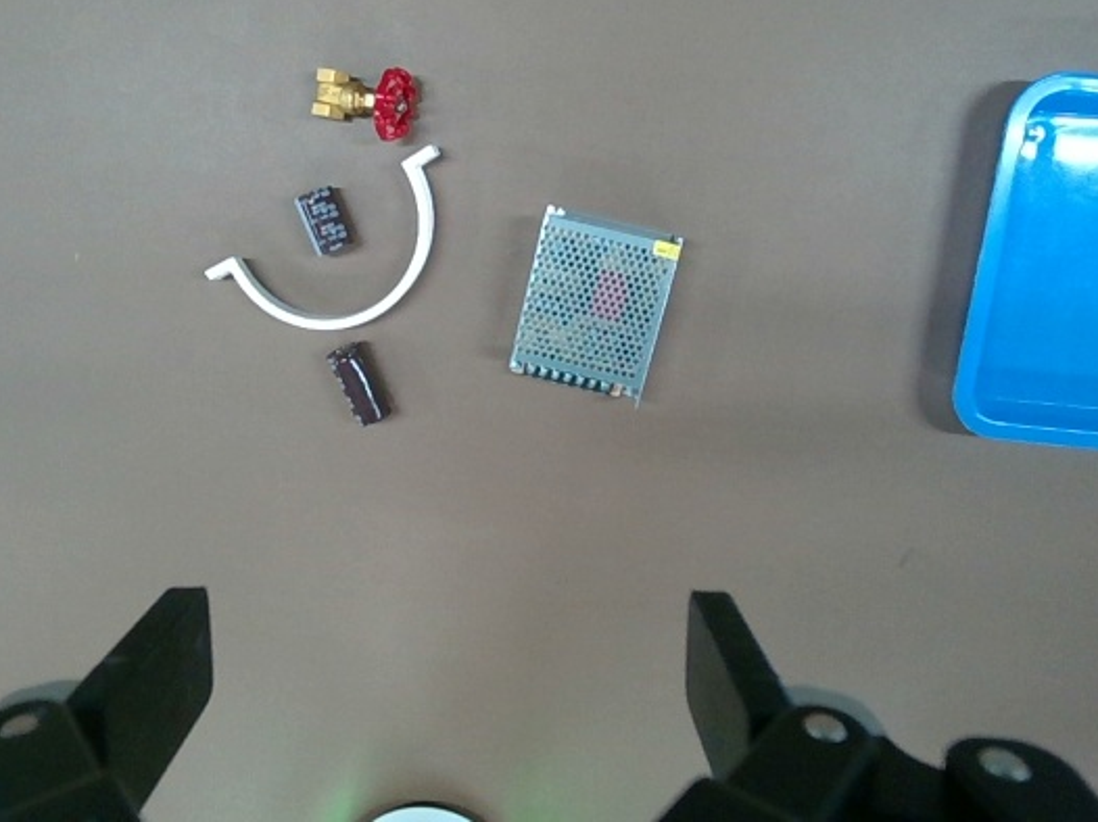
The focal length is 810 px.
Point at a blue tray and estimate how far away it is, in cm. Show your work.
Pixel: (1061, 351)
Endpoints: (1057, 76), (1057, 443)
Size in pixels = 443 - 76 = 367 px
True size ≈ 26.3 cm
Distance from the camera = focal length × true size / size in pixels = 810 × 26.3 / 367 = 58.0 cm
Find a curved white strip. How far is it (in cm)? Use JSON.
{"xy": [230, 268], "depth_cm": 61.7}
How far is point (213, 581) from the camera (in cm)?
67.8
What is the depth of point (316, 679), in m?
0.690
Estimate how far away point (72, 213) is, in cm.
62.9
